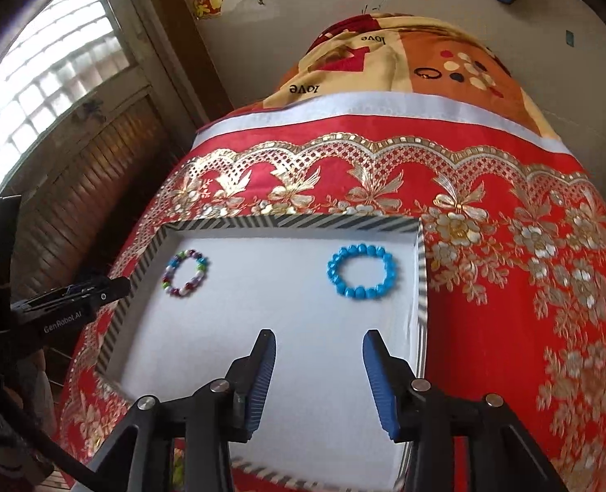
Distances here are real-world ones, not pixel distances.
The point at (x=371, y=352) and the point at (x=382, y=243) sit about 0.158 metres from each other.
From the lens, the point at (x=441, y=236) is about 0.235 metres away.
In the comparison between the point at (x=371, y=352) and the point at (x=382, y=243), the closer to the camera is the point at (x=371, y=352).
